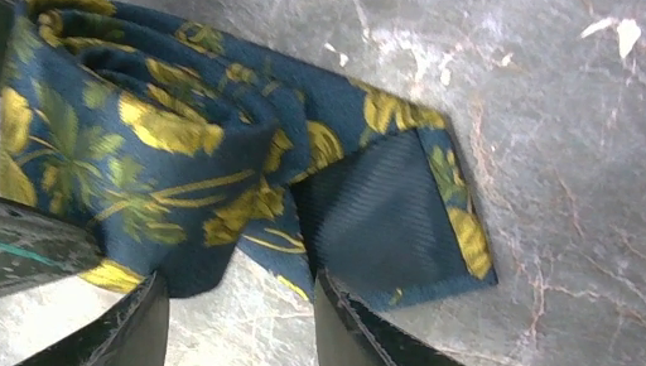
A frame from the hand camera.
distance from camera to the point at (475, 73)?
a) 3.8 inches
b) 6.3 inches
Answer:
b
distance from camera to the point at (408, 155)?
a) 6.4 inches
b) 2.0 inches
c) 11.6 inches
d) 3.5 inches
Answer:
a
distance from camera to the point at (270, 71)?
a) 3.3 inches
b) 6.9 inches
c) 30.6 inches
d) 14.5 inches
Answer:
b
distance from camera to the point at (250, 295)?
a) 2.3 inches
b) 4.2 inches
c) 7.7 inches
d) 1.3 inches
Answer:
c
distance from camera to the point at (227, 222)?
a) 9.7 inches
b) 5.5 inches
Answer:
b
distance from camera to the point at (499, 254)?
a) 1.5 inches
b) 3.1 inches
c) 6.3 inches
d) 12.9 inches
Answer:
c
